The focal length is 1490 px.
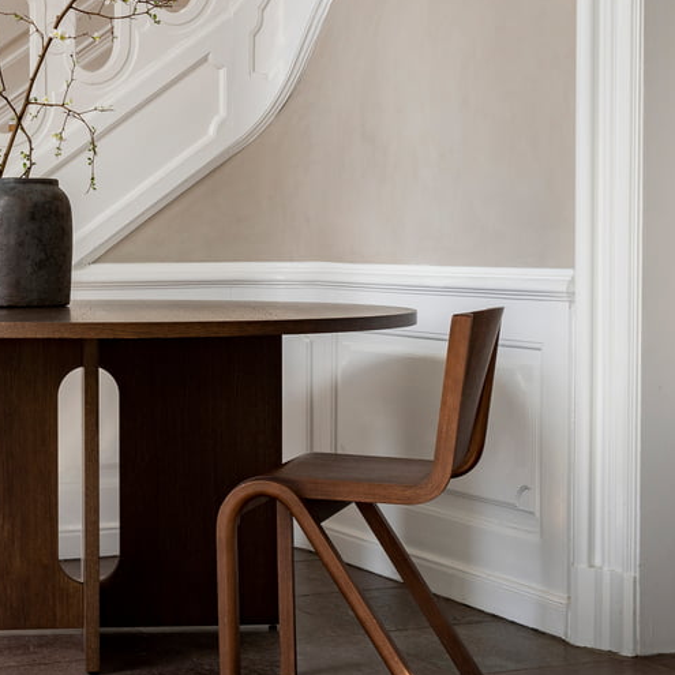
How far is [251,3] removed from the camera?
4622mm

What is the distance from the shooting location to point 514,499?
3.80 metres

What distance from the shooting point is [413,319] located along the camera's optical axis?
3222 millimetres

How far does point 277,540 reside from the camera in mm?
3370

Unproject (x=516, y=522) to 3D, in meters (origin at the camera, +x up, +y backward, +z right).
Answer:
(-0.47, -3.80, 0.45)

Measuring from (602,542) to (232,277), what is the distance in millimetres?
1587

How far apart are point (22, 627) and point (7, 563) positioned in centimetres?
16

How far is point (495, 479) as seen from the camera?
3.87 metres

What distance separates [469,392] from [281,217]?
75.9 inches

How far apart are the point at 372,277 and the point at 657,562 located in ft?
4.13

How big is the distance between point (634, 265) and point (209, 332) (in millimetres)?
1088

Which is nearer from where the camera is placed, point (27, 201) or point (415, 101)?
point (27, 201)

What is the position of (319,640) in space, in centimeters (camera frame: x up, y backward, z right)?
(-72, -353, -4)

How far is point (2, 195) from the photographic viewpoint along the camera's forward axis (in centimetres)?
334

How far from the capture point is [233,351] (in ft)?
11.7

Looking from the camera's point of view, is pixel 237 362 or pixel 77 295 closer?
pixel 237 362

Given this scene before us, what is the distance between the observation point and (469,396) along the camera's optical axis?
9.24 feet

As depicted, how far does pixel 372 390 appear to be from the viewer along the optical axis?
14.2 ft

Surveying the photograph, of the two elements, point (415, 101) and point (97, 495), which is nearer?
point (97, 495)

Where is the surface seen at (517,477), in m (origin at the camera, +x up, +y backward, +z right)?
(-0.36, -3.79, 0.46)

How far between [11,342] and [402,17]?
59.0 inches
